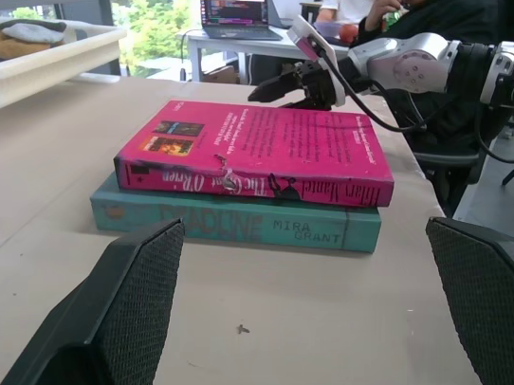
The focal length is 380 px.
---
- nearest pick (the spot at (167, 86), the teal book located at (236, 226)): The teal book located at (236, 226)
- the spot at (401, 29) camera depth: 96.9 centimeters
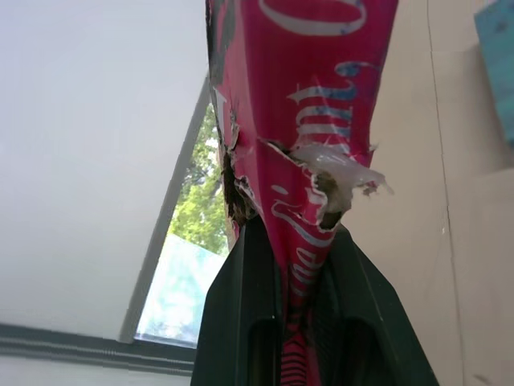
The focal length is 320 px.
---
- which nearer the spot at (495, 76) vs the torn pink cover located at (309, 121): The torn pink cover located at (309, 121)
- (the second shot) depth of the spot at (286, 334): 7.0 centimeters
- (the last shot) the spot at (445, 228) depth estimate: 27.9 centimeters
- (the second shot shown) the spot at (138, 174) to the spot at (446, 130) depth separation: 37.3 centimeters
